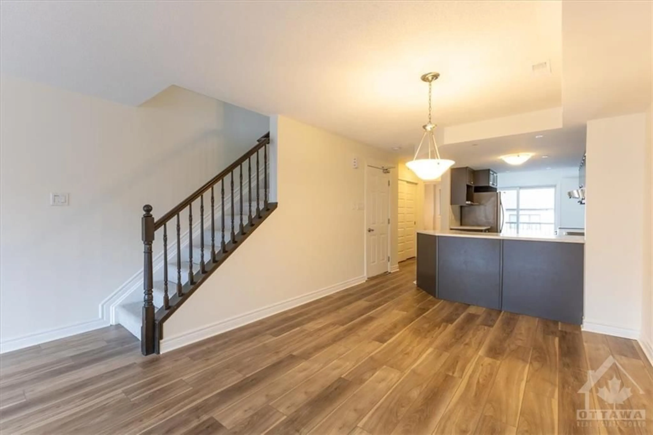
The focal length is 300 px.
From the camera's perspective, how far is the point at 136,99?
3064 mm

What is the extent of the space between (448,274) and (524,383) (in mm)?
2107

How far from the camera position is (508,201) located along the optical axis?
798 centimetres

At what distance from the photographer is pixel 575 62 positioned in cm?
186

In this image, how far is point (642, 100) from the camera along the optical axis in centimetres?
250

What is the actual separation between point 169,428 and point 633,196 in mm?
4249

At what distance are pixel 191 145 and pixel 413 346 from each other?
3.50 m

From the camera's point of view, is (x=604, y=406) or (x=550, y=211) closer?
(x=604, y=406)

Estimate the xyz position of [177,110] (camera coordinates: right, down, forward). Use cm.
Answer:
(-186, -133, 369)

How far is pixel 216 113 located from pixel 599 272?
16.1 feet

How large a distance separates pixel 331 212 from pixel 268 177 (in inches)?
41.0

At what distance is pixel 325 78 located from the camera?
2.56m

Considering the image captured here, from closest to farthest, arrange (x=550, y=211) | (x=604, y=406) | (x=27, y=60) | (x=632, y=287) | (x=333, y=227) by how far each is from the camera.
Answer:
1. (x=604, y=406)
2. (x=27, y=60)
3. (x=632, y=287)
4. (x=333, y=227)
5. (x=550, y=211)

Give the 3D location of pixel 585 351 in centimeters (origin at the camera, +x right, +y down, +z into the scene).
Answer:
(223, 115, 255)

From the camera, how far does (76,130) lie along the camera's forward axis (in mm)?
2924

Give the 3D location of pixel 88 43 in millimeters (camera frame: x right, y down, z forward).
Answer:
(-1630, -1190, 2029)

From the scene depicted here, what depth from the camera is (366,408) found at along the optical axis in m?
1.81

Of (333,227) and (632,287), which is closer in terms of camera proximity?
(632,287)

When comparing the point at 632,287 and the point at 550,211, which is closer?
the point at 632,287

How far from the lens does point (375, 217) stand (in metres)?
5.37

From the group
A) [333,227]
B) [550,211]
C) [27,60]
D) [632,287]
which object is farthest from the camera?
[550,211]

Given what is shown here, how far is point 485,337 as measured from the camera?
111 inches

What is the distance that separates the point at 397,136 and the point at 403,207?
265 centimetres
